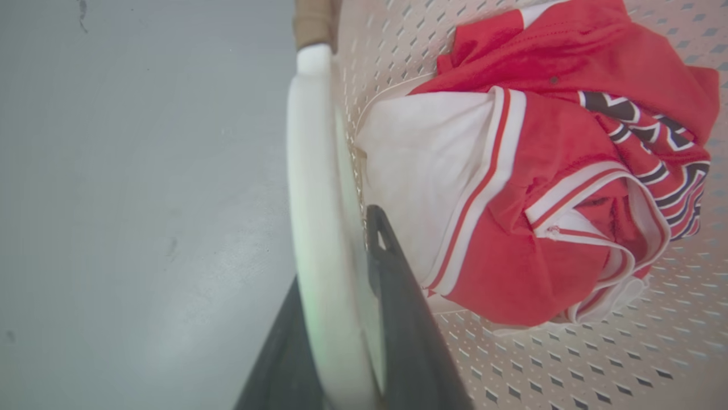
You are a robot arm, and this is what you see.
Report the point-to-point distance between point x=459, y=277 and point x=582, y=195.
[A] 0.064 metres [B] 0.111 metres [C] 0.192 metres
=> [B]
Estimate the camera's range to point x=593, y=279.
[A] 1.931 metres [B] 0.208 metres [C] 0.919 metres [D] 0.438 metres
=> [B]
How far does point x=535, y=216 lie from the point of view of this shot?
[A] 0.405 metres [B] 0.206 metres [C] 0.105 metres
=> [B]
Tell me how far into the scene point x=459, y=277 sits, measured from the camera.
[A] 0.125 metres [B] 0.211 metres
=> [B]
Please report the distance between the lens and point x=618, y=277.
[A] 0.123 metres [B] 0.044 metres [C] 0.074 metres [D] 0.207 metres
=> [D]
